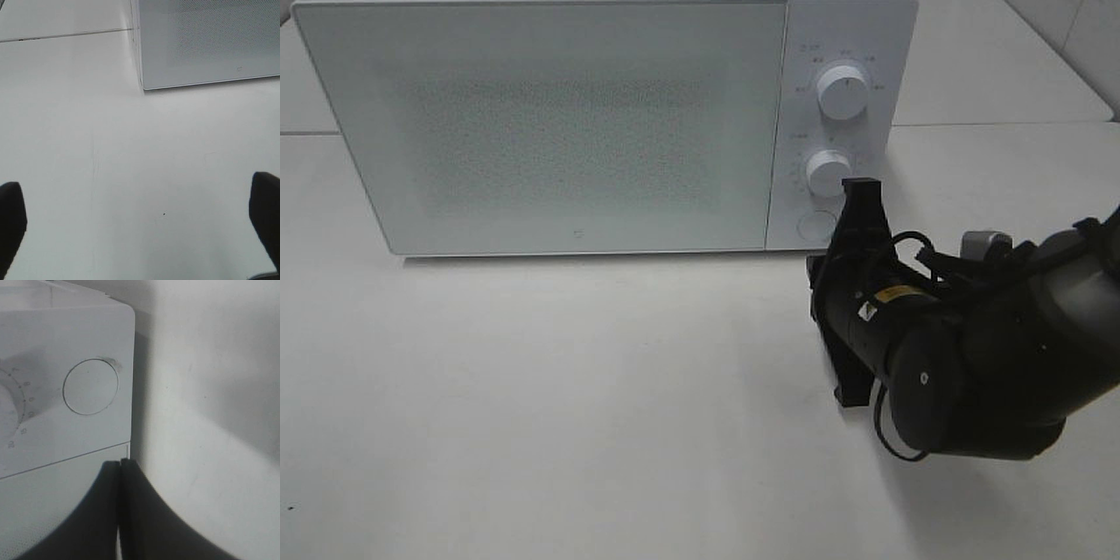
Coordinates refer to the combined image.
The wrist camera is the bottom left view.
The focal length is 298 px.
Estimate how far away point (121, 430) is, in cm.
21.1
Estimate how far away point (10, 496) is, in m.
0.190
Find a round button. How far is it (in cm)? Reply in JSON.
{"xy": [90, 386], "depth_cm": 18.4}
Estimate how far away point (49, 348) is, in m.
0.164
